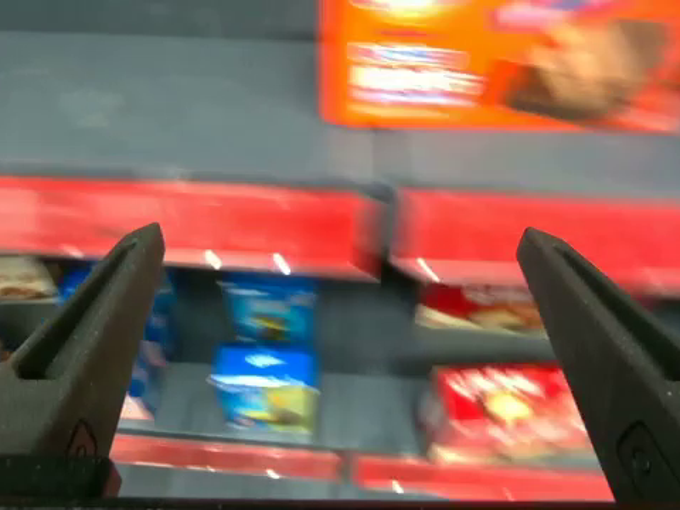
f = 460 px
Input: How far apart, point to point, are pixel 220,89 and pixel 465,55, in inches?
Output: About 5.5 in
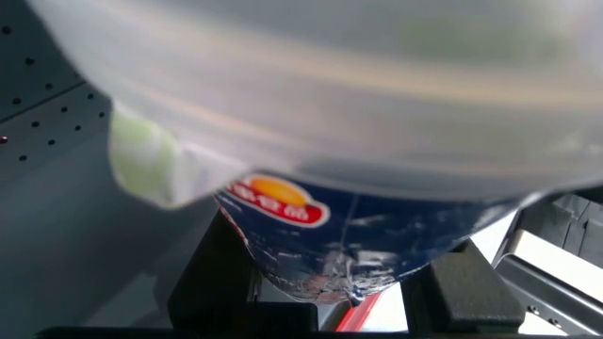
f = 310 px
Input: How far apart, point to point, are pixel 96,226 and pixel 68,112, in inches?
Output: About 3.5 in
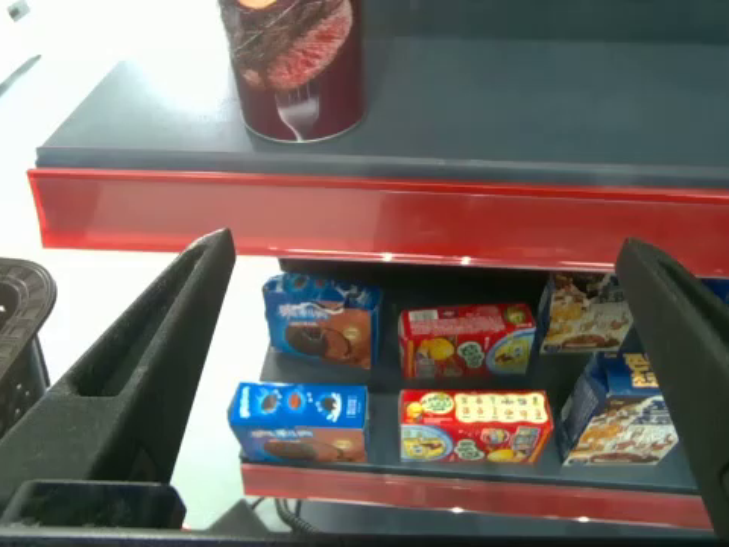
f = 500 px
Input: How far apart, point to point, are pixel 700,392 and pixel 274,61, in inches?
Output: About 7.2 in
